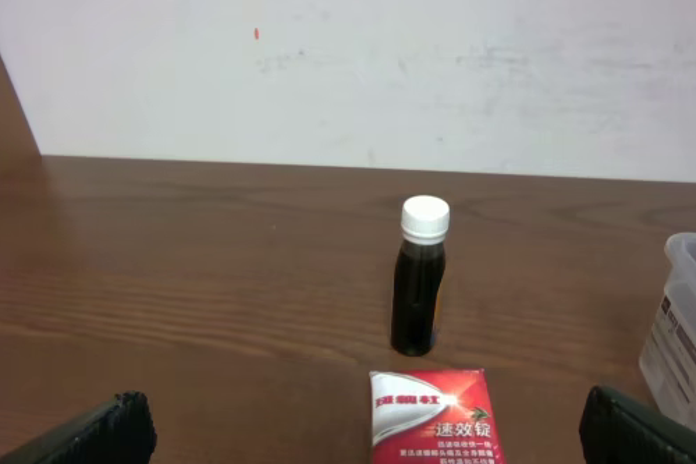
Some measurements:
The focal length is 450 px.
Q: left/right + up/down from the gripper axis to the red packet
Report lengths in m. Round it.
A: right: 0.04 m / down: 0.12 m
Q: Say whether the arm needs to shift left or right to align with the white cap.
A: right
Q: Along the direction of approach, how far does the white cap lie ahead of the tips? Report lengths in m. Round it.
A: 0.19 m
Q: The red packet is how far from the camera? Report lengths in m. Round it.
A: 0.22 m
